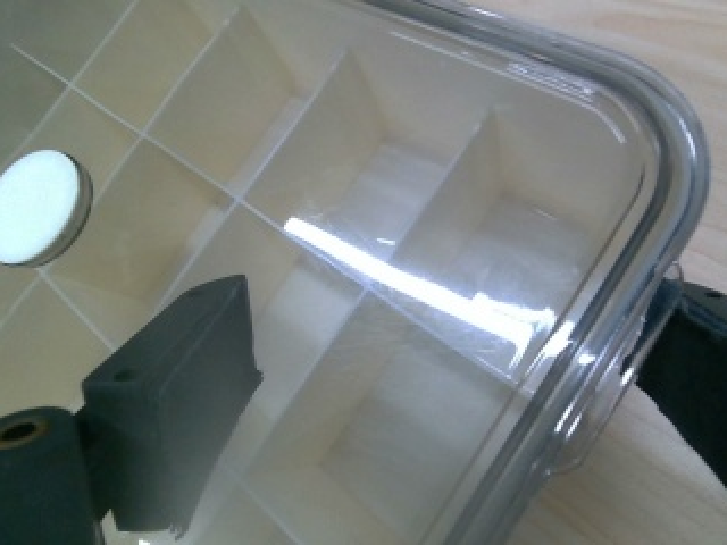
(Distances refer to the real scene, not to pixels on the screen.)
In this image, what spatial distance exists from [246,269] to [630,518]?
0.150 meters

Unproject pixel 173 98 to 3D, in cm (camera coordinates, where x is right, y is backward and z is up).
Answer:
(-7.1, -19.2, 6.6)

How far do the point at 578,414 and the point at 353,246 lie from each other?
0.407 feet

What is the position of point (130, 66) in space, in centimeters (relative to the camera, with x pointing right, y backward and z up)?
(-10.4, -22.8, 9.2)

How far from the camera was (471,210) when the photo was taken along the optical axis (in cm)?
16.7

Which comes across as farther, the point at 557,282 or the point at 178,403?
the point at 557,282

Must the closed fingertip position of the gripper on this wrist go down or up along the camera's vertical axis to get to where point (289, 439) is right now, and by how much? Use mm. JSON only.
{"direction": "down", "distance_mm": 41}

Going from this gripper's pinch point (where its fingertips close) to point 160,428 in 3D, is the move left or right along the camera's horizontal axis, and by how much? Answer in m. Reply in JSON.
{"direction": "left", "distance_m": 0.045}

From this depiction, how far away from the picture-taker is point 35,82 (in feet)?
0.822

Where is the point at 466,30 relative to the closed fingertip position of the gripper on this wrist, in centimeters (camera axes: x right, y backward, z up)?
(0.8, -1.0, 6.9)

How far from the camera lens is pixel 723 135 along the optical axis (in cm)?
16.1

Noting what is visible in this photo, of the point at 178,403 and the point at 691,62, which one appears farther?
the point at 691,62

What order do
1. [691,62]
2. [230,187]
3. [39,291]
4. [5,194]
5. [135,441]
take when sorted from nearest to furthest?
[135,441] < [5,194] < [691,62] < [39,291] < [230,187]

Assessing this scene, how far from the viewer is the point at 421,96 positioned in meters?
0.162

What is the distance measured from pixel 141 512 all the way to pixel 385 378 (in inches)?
4.48

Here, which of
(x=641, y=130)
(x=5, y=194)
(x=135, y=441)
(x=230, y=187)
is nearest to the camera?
(x=135, y=441)

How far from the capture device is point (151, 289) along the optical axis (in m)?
0.221

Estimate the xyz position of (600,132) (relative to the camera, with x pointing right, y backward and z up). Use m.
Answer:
(0.058, -0.116, 0.034)

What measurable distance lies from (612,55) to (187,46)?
20.0 centimetres

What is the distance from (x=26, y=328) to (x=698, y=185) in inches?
8.73

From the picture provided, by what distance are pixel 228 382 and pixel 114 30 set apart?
7.83 inches

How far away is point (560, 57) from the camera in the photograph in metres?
0.108

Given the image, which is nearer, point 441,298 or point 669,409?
point 669,409

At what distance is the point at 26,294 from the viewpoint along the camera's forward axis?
19.1cm

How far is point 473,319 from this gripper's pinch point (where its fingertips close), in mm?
65

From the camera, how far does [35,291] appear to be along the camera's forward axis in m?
0.192

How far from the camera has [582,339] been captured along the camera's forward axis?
86 mm
